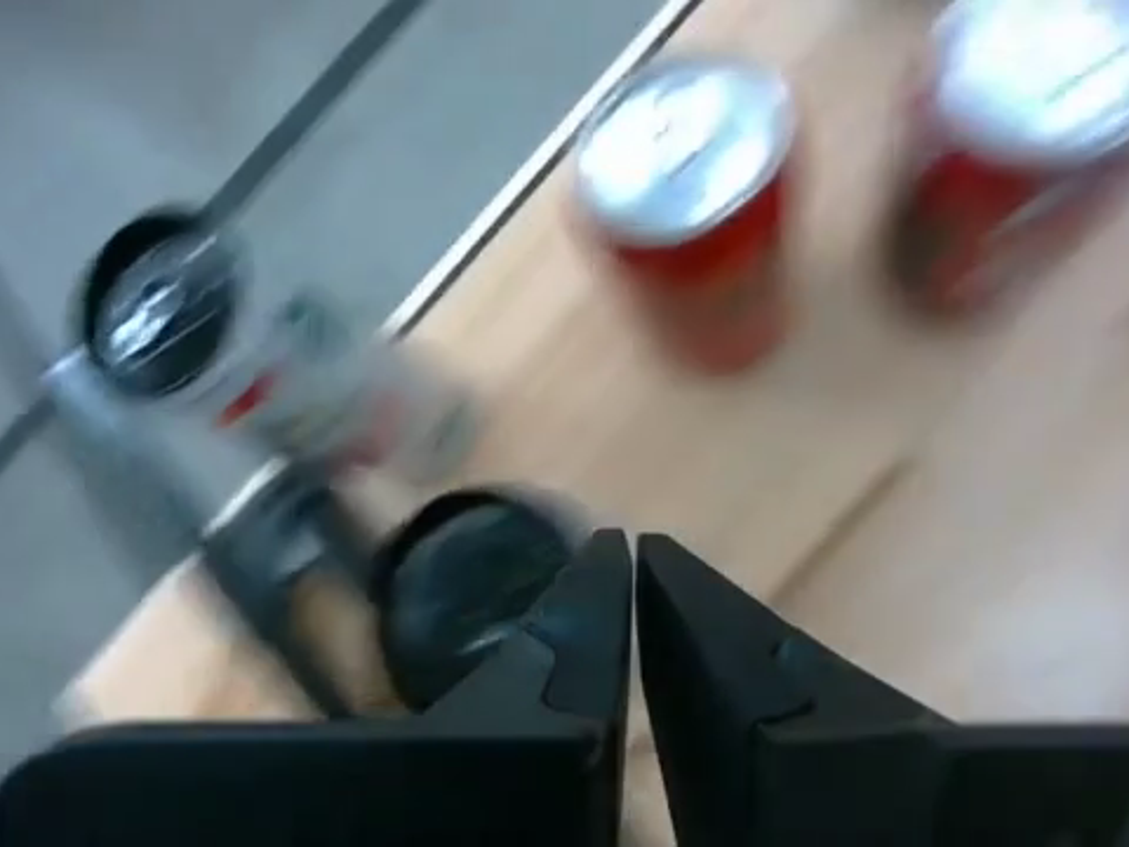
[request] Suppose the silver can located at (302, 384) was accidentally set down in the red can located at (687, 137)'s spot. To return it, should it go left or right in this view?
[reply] left
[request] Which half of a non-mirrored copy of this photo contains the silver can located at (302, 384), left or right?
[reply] left
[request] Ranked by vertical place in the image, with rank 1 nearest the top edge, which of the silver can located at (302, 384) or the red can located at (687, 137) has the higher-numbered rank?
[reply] the silver can
